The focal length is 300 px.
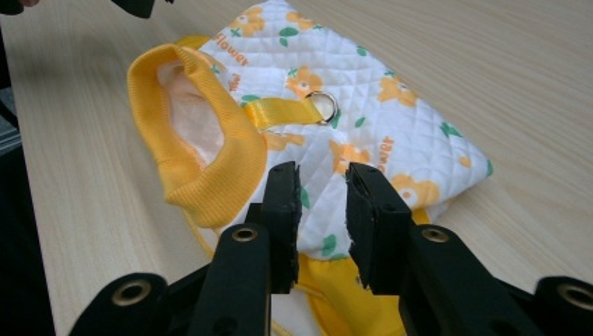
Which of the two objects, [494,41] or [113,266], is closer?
[113,266]

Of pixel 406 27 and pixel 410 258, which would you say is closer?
pixel 410 258

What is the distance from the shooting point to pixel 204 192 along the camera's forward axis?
0.419ft

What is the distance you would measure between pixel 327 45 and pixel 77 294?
0.206 metres

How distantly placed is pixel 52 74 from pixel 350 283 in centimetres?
30.3

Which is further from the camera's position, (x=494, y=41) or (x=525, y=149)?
(x=494, y=41)

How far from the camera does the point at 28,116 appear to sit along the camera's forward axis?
0.236 meters

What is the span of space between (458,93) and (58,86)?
329 millimetres

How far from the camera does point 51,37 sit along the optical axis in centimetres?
30.4

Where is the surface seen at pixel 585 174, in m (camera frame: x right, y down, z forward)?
(0.179, 0.003, 0.187)

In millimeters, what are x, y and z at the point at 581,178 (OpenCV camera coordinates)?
(175, 6, 185)

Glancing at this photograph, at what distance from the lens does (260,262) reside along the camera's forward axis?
0.059 metres

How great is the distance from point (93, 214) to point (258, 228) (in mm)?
160

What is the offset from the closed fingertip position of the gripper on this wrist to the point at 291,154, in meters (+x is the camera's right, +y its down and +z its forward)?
(-0.011, -0.015, 0.036)

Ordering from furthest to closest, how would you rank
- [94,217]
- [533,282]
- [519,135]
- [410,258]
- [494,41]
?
[494,41] > [519,135] > [94,217] > [533,282] > [410,258]

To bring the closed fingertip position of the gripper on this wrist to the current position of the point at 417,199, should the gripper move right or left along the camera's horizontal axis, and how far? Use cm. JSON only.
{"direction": "right", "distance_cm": 5.1}

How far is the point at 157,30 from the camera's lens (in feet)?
0.990

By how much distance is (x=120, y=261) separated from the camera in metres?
0.164

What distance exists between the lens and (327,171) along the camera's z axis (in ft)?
0.532

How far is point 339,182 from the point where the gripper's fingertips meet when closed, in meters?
0.052

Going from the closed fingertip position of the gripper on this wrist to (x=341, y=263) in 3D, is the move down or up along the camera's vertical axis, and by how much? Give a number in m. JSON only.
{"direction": "down", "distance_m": 0.035}

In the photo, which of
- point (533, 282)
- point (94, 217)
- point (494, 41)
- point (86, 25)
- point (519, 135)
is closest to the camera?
point (533, 282)

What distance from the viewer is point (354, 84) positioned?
0.197 metres

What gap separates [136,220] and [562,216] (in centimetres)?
24.6

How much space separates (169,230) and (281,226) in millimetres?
124

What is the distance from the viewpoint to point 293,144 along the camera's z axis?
15.0cm

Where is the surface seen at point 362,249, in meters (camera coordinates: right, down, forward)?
(0.019, 0.022, 0.084)
